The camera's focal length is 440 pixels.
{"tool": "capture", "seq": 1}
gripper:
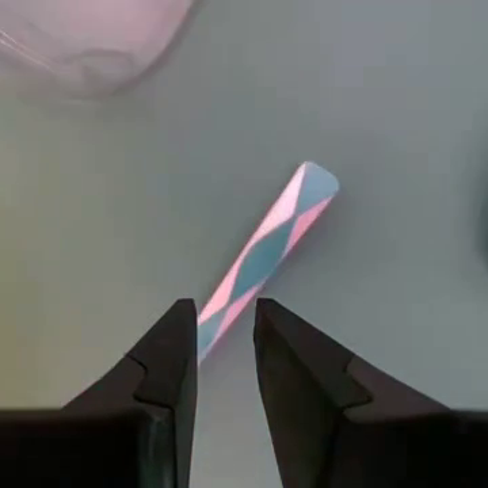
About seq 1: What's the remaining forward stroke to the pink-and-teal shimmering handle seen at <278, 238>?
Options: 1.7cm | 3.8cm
1.7cm

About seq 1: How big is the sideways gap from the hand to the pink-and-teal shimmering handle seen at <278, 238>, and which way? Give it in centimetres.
Right by 1.4cm.

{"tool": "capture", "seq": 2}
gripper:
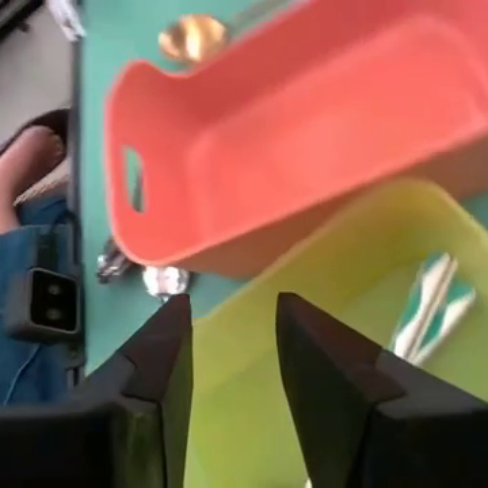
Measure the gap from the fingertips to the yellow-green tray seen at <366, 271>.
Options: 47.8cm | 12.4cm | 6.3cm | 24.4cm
12.4cm

